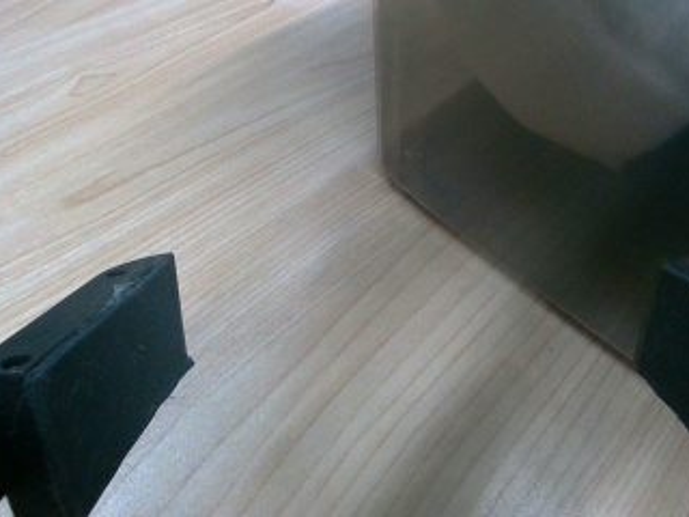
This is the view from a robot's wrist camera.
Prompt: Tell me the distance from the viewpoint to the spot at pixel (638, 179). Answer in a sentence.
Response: The camera depth at the spot at pixel (638, 179) is 0.088 meters.

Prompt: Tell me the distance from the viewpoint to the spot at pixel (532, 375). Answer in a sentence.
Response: The camera depth at the spot at pixel (532, 375) is 0.139 meters.

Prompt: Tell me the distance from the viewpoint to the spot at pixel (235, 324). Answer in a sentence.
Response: The camera depth at the spot at pixel (235, 324) is 0.148 meters.

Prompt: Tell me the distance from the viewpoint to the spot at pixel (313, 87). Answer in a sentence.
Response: The camera depth at the spot at pixel (313, 87) is 0.212 meters.

